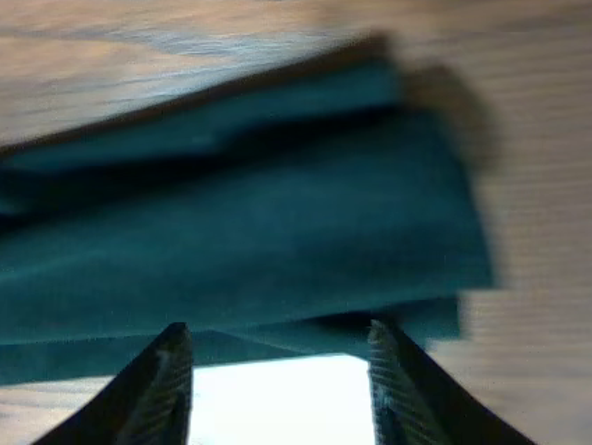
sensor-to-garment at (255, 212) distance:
17 cm
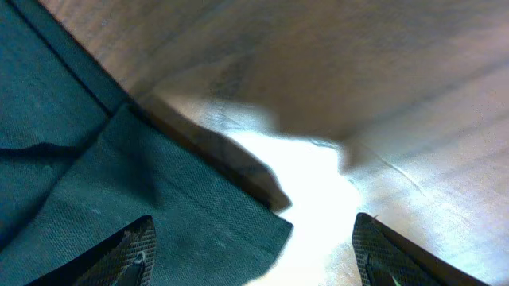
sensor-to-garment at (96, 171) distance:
11 cm
